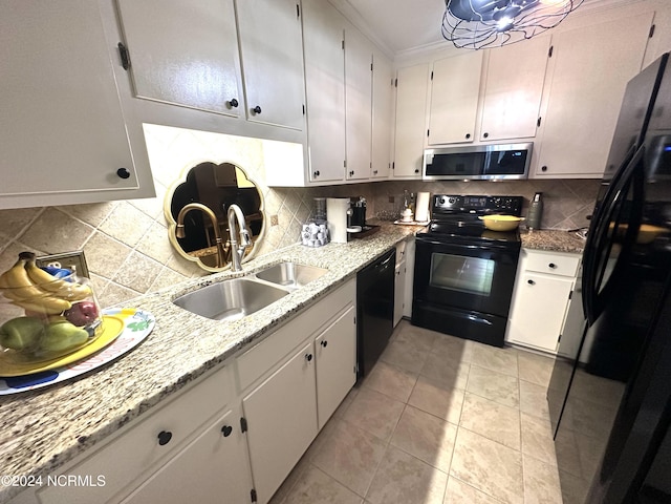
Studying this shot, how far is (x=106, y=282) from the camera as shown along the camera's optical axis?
3.47 feet

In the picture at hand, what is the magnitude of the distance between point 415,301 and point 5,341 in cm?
246

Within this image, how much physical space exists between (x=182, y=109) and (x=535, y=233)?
2.59m

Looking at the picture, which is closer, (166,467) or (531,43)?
(166,467)

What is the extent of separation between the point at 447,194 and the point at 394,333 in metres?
1.48

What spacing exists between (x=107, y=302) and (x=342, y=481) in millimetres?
1375

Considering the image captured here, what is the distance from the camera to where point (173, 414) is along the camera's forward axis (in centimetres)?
71

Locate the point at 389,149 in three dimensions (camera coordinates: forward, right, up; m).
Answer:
(2.64, 0.55, 1.04)

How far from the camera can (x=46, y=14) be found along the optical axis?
0.62 m

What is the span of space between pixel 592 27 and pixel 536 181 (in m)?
1.04

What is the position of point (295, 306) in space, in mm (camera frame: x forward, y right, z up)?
(1058, -164, -220)

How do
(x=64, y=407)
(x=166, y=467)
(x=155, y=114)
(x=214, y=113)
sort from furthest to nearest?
(x=214, y=113) → (x=155, y=114) → (x=166, y=467) → (x=64, y=407)

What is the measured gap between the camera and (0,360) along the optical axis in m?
0.69

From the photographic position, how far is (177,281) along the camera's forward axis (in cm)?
131

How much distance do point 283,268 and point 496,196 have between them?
82.2 inches

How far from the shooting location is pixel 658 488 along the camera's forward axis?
1.98ft

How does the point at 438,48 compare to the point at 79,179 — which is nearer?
the point at 79,179

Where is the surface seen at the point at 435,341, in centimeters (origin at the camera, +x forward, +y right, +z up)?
(234, 90, -81)

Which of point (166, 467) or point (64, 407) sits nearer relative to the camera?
point (64, 407)

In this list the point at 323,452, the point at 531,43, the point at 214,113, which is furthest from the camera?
the point at 531,43

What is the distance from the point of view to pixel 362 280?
1.61 m

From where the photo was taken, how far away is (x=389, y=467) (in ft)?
4.48

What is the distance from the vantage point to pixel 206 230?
4.59 ft
